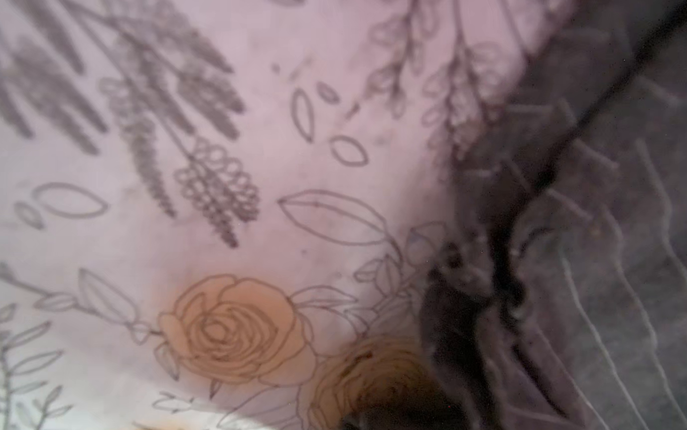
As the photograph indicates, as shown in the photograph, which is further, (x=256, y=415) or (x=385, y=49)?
(x=256, y=415)

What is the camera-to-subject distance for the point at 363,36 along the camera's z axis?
50mm

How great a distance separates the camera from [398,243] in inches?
2.54

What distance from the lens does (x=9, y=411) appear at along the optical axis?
0.06 m

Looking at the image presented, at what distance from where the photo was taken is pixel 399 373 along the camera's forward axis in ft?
0.26

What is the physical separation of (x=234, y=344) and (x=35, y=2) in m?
0.06

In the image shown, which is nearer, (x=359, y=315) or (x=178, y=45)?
(x=178, y=45)

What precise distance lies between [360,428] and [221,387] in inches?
1.54

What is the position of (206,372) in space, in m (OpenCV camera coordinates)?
(-0.029, 0.031, 0.067)

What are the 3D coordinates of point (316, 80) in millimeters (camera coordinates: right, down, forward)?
(-4, -17, 51)

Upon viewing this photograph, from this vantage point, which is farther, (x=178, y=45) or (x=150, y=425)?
(x=150, y=425)

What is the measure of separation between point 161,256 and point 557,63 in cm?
7.0

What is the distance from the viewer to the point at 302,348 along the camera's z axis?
70mm

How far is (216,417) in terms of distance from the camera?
0.07 meters

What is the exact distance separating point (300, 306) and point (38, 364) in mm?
49

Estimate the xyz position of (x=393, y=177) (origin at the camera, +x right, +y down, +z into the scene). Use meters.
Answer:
(0.009, -0.006, 0.059)

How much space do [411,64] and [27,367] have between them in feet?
0.27

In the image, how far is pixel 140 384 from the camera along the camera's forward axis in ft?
0.21

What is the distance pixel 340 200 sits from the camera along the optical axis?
0.192 feet

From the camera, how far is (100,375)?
6.2 cm

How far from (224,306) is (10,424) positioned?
0.05m
